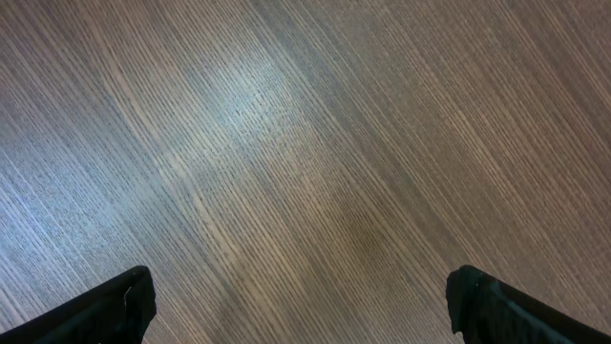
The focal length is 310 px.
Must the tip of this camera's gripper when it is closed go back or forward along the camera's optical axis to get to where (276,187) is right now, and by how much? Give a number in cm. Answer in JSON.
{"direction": "forward", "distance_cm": 10.9}

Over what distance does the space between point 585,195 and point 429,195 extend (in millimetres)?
113

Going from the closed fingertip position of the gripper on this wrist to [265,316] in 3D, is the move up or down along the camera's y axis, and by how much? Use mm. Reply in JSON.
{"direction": "down", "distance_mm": 61}

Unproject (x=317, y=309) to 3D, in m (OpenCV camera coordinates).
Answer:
(0.007, 0.090, 0.205)

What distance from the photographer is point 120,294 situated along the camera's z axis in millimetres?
78

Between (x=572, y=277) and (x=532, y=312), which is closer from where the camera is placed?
(x=532, y=312)

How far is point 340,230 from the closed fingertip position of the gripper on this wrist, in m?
0.11

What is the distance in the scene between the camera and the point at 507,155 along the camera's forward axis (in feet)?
0.70

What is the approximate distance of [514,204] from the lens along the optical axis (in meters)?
0.21

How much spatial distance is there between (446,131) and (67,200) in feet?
0.83

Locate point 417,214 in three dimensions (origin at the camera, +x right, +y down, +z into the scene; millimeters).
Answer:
(75, 28, 209)

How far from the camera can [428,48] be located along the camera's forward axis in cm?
21.0

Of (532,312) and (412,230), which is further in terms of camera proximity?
(412,230)

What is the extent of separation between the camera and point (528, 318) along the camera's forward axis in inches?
2.56

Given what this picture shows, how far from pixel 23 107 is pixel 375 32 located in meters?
0.23

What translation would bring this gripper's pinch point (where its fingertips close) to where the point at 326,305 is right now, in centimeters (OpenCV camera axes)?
(1.4, 5.4, 11.0)

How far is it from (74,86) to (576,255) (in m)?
0.36

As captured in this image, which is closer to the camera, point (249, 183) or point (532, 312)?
point (532, 312)

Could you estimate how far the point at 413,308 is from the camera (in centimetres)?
20.8

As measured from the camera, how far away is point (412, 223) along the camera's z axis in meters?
0.21

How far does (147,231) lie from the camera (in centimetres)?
20.0

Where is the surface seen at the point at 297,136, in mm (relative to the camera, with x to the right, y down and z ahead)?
(-6, -24, 205)

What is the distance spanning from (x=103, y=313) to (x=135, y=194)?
0.473 ft

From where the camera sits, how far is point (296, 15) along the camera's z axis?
0.21 metres

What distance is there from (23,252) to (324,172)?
0.20 m
